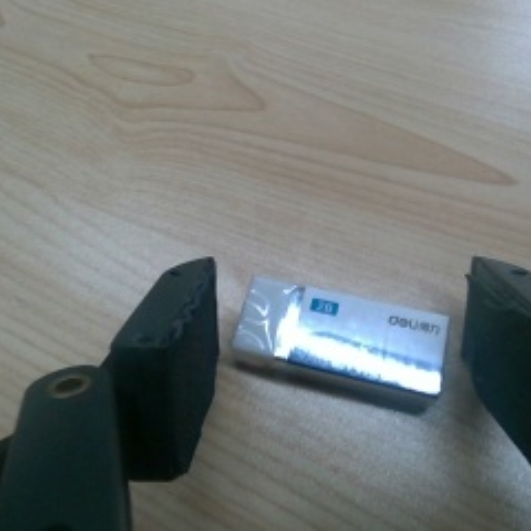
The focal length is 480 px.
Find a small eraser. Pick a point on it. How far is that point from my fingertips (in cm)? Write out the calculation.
Where the fingertips would meet: at (338, 292), depth ≈ 11.2 cm
Small eraser: at (350, 337), depth ≈ 9.8 cm
Ahead = object depth − fingertip depth = 9.8 − 11.2 = -1.4 cm
Right of the fingertips ≈ 0.1 cm
Down from the fingertips ≈ 0.8 cm
Straight-line distance = √(ahead² + right² + down²) = √((-1.4)² + 0.1² + 0.8²) = 1.6 cm
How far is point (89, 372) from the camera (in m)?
0.07
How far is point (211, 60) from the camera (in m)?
0.15
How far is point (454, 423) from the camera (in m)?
0.10
